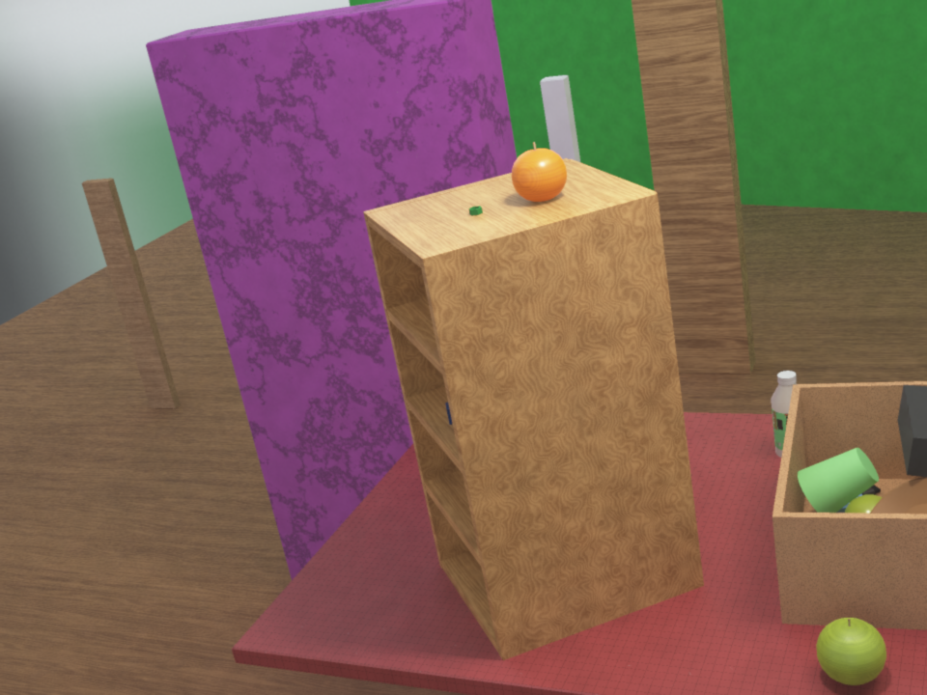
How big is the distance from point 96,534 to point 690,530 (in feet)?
8.163

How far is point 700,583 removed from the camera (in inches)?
67.86

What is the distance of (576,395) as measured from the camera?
5.110 ft

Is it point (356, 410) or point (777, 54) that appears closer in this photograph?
point (356, 410)

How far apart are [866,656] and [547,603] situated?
427 millimetres

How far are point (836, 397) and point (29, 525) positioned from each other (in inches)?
111.16

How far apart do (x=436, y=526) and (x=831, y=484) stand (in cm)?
60.2

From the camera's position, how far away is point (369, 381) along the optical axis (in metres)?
2.728

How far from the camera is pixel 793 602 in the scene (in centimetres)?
159.7

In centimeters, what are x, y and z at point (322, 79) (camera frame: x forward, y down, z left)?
(244.9, -55.6, 29.3)

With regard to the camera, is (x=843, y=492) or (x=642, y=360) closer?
(x=642, y=360)

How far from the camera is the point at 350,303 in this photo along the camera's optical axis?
2.658 metres

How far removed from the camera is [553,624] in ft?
5.441

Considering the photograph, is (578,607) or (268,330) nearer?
(578,607)

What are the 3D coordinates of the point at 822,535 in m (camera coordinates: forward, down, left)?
(1.541, 0.245, -0.468)

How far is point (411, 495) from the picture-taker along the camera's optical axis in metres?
2.136

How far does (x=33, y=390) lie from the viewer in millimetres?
4974
